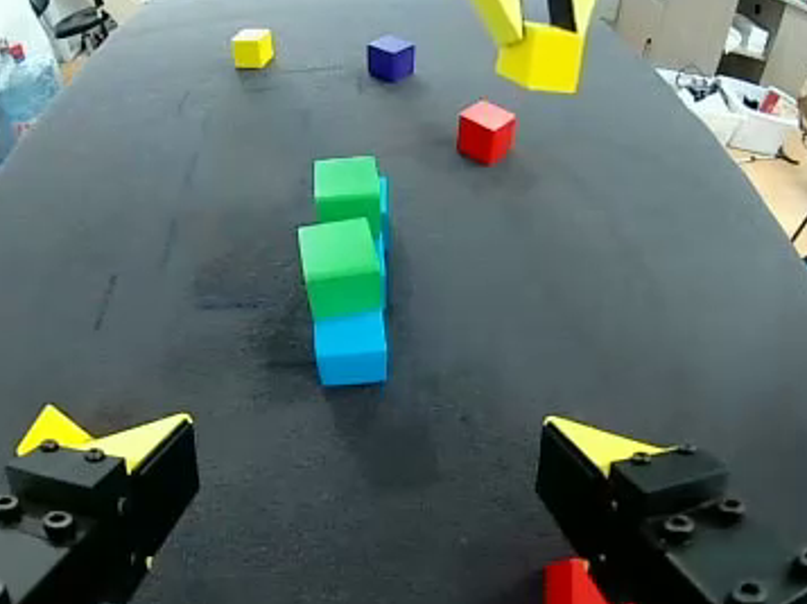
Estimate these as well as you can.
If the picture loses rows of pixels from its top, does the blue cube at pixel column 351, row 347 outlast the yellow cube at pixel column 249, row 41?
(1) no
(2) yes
(2) yes
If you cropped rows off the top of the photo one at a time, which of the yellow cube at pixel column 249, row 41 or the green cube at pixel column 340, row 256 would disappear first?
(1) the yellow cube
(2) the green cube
(1) the yellow cube
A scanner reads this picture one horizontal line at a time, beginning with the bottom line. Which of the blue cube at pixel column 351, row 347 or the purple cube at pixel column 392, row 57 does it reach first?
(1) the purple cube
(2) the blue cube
(2) the blue cube
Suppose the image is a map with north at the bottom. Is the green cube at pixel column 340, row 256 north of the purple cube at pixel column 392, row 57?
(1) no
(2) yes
(2) yes
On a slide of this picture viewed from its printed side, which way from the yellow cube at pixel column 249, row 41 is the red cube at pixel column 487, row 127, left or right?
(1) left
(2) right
(2) right
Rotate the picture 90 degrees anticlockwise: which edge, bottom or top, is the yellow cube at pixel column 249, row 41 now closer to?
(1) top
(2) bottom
(2) bottom
